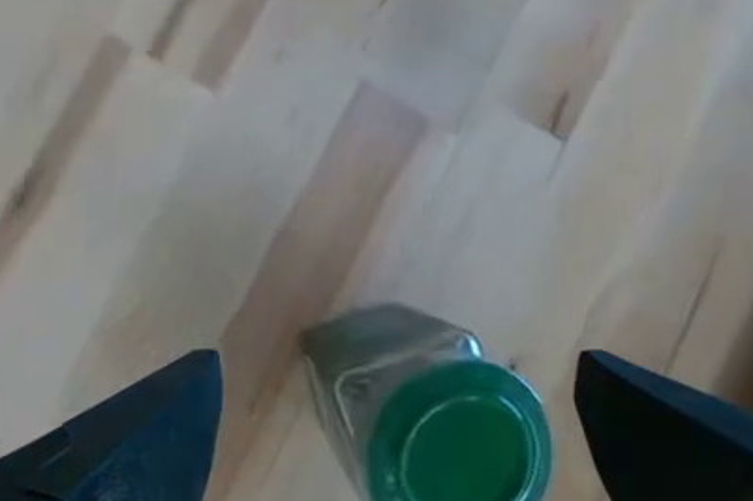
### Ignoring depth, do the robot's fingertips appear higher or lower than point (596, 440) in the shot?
higher

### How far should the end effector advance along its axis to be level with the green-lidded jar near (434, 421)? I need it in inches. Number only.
0.6

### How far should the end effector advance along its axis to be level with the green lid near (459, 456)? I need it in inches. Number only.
0.5

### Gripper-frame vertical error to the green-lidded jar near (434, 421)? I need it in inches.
down: 0.8

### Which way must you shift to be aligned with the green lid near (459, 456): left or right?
right

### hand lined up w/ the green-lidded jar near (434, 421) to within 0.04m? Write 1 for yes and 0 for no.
1

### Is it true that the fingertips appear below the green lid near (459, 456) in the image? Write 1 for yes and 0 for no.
0

